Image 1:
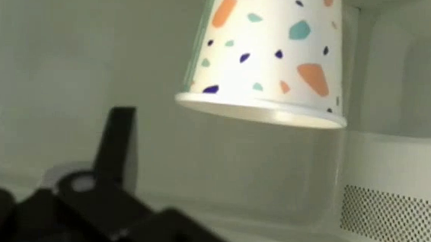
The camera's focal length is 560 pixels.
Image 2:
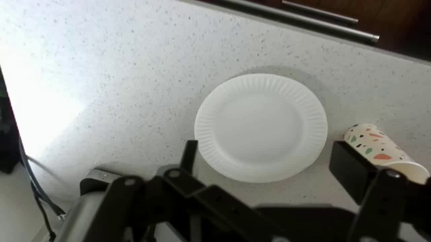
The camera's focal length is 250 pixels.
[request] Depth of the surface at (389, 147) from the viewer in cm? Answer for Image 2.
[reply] 33.1 cm.
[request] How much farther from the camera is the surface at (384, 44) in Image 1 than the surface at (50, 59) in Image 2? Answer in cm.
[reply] 6.7 cm.
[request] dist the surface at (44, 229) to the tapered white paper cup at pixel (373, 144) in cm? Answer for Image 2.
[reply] 73.0 cm.
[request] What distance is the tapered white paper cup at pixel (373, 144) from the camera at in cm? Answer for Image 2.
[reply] 34.1 cm.
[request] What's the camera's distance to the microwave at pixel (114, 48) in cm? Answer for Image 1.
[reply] 45.3 cm.
